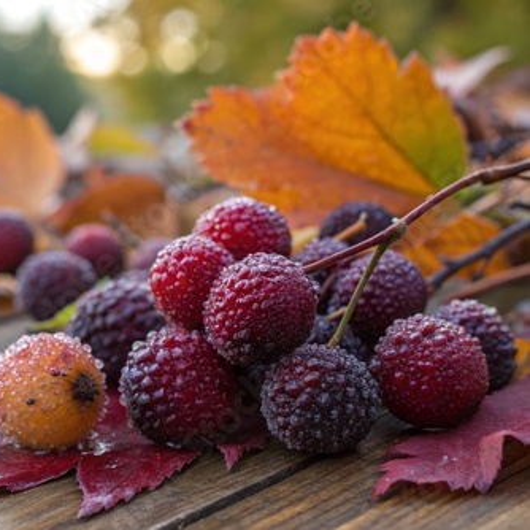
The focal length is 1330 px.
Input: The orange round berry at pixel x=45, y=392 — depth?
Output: About 22.7 cm.
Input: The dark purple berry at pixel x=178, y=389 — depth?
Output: About 22.2 cm.
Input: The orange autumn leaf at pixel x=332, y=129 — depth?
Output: About 28.3 cm.
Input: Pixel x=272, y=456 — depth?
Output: About 22.5 cm.
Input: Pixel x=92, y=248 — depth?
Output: About 35.5 cm.
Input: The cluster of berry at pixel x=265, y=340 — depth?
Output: About 21.7 cm.
